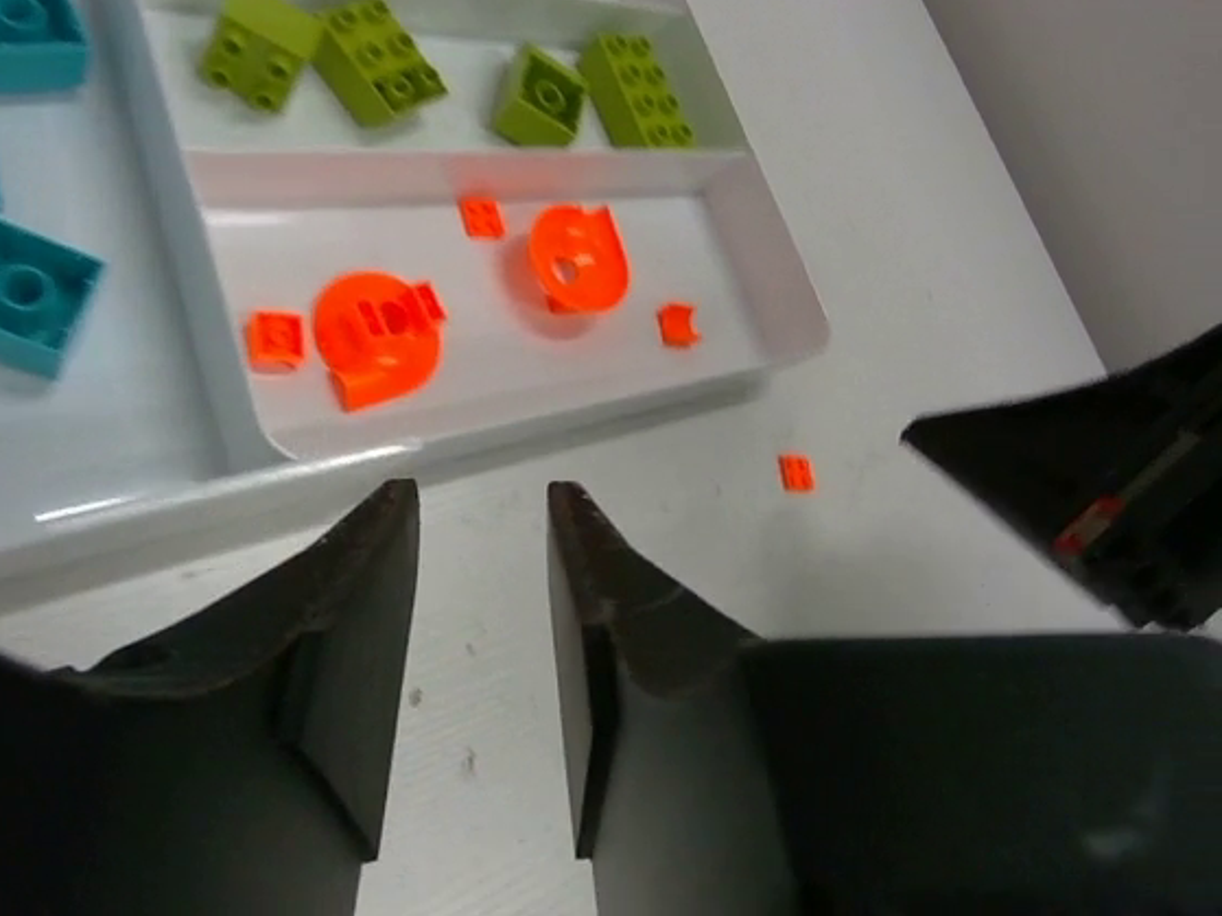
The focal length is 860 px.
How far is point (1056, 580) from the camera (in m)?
0.47
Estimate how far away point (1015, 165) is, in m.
0.66
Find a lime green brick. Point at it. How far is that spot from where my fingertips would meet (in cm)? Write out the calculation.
Where the fingertips would meet: pixel (493, 499), depth ≈ 14.9 cm
Lime green brick: pixel (637, 103), depth ≈ 38.6 cm
Ahead = object depth - fingertip depth = 38.6 - 14.9 = 23.7 cm
Right of the fingertips ≈ 5.6 cm
Down from the fingertips ≈ -15.3 cm
Total distance = √(ahead² + right² + down²) = √(23.7² + 5.6² + (-15.3)²) = 28.8 cm
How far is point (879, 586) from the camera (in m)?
0.40
